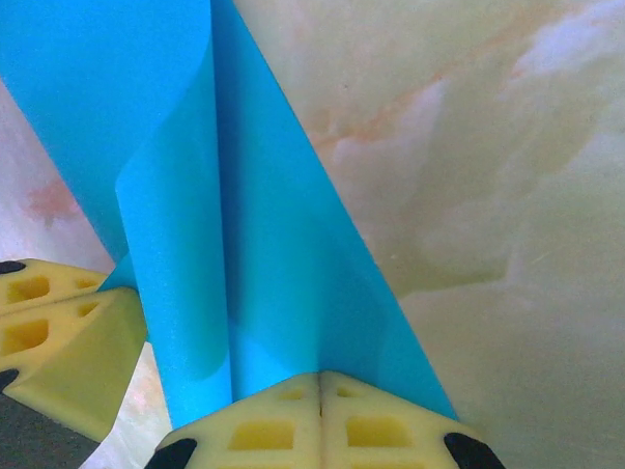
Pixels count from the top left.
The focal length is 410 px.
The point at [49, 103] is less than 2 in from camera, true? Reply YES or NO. NO
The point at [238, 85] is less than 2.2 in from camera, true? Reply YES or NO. NO
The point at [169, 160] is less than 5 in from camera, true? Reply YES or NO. YES
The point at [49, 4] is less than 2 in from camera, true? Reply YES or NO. NO
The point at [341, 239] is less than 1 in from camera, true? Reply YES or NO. NO
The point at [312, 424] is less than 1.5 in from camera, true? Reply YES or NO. NO
